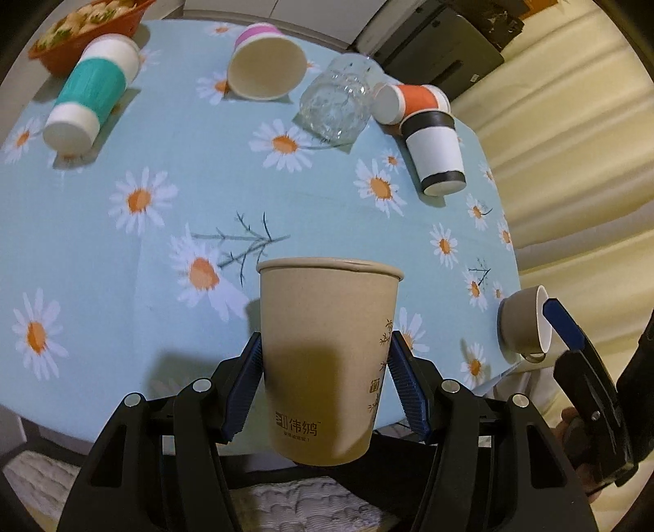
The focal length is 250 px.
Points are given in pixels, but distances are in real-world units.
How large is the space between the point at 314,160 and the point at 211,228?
4.48 inches

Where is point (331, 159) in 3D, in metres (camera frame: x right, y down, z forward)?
(0.003, -0.110, 0.226)

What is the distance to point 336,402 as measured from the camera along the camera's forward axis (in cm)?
8.8

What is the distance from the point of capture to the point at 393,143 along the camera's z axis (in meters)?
0.28

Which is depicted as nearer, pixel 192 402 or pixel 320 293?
pixel 192 402

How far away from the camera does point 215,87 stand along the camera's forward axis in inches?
7.21

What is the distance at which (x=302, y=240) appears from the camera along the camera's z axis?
0.631 feet

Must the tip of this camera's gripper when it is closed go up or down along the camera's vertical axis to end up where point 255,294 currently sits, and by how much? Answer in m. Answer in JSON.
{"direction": "up", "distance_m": 0.021}

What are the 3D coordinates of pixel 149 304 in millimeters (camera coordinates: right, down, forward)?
(-114, 20, 132)

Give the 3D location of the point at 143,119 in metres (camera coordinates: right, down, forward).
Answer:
(-0.162, -0.136, 0.145)

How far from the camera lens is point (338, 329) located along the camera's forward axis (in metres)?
0.09

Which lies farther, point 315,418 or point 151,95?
point 151,95

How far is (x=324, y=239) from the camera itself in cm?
20.2

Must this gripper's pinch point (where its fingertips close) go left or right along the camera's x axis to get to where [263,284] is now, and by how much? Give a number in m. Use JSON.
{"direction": "left", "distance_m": 0.026}

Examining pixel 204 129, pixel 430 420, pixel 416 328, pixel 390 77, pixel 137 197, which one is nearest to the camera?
pixel 430 420

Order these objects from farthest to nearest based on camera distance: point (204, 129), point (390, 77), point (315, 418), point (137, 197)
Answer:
point (390, 77), point (204, 129), point (137, 197), point (315, 418)

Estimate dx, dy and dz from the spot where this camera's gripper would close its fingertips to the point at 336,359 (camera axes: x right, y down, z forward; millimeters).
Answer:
(3, -4, -42)

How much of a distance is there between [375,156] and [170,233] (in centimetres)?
21.8

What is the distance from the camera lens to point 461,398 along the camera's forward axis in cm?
6.8

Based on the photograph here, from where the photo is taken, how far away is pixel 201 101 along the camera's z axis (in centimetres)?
17.4

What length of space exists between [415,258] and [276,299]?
188 millimetres

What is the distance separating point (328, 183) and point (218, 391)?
190 mm

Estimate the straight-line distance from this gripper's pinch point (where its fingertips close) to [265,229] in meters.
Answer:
0.10

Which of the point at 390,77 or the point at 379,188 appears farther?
the point at 390,77

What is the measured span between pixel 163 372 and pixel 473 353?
31.8 centimetres

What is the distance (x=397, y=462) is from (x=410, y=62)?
1.29m

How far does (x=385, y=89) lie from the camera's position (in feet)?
0.77
